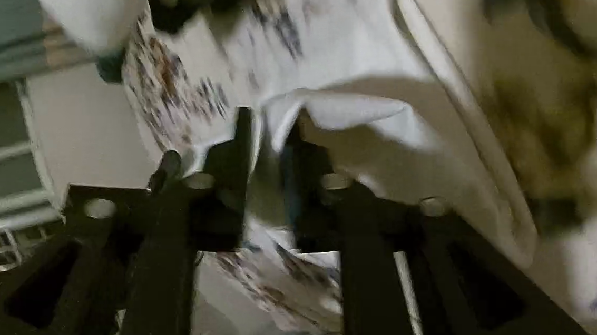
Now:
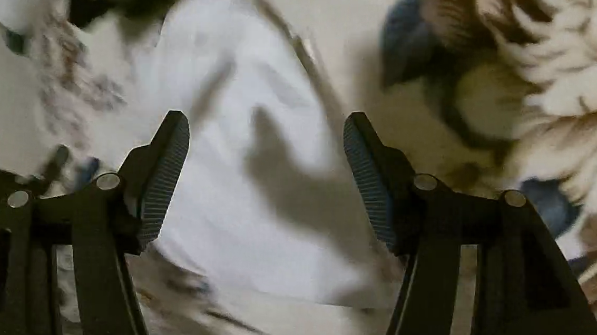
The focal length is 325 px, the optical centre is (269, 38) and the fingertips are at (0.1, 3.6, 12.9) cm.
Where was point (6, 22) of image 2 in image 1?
[93, 47]
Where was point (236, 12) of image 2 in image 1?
out of view
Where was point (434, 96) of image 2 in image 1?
[539, 15]
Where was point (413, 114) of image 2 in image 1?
[525, 40]
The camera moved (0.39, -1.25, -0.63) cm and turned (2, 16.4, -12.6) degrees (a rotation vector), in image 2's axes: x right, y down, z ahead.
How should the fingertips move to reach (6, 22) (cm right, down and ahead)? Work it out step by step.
Match in image 1: (93, 47)
Lens distortion: too large to triangulate
Depth ~ 20.9 cm
Right of the camera ~ -22.5 cm
Down from the camera ~ -1.3 cm
From the fingertips = (right, down, depth) - fingertips = (-22.5, -1.3, 20.9) - (0.1, 3.6, 12.9) = (-22.6, -4.9, 8.0) cm
Would closing now pinch that exact spot? no
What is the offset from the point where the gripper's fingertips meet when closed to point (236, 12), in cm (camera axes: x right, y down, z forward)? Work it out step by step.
Match in image 1: out of view, so can't triangulate
Depth ~ 23.4 cm
Right of the camera = (x - centre x) * depth / focal length = (236 - 269) * 23.4 / 325 = -2.4 cm
Down from the camera = (y - centre y) * depth / focal length = (12 - 38) * 23.4 / 325 = -1.9 cm
From the fingertips = (right, down, depth) - fingertips = (-2.4, -1.9, 23.4) - (0.1, 3.6, 12.9) = (-2.5, -5.5, 10.5) cm
Would closing now pinch that exact spot? no
